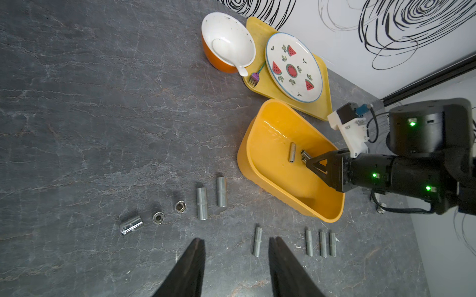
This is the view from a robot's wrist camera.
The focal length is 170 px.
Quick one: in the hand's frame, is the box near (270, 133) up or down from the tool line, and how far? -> Down 2.1 in
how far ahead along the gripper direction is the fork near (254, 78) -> 14.5 in
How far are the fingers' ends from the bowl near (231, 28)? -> 15.6 in
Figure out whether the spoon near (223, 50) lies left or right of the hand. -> Left
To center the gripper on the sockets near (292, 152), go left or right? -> Right
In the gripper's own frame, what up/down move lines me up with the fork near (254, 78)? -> Up 2.1 in
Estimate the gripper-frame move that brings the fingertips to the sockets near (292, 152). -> Right 5.1 in / down 3.6 in / forward 11.1 in
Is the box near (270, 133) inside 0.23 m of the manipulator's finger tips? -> No
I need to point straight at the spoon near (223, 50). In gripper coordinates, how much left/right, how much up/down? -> Left 1.1 in / up 4.2 in
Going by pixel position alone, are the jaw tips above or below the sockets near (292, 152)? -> Below
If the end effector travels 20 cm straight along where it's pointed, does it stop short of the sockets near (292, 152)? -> Yes
